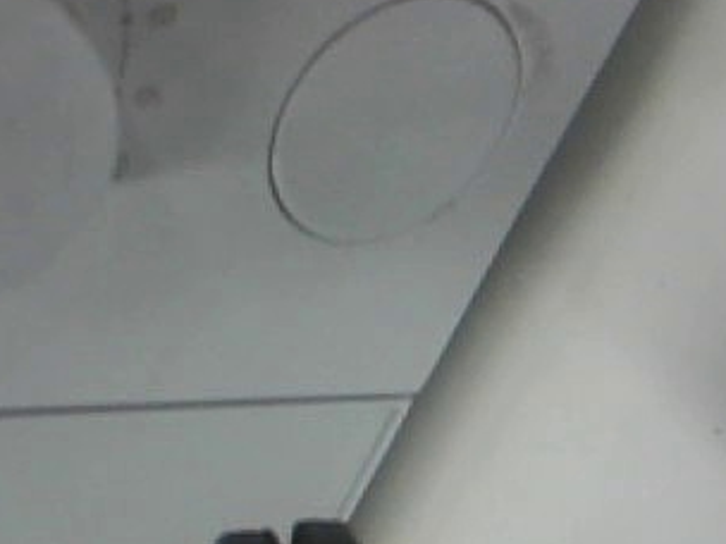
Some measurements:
Depth reading at the point at (213, 387)? I need it in m. Round it. Tell me briefly.
Answer: It's roughly 0.16 m from the lens.
Depth reading at the point at (285, 213)? I need it in m. Round it. Tell me briefly.
Answer: It's roughly 0.15 m from the lens.
Depth reading at the point at (340, 323)? I need it in m. Round it. Tell me briefly.
Answer: It's roughly 0.17 m from the lens.
Depth reading at the point at (428, 504)? I need it in m. Round it. Tell me briefly.
Answer: It's roughly 0.21 m from the lens.
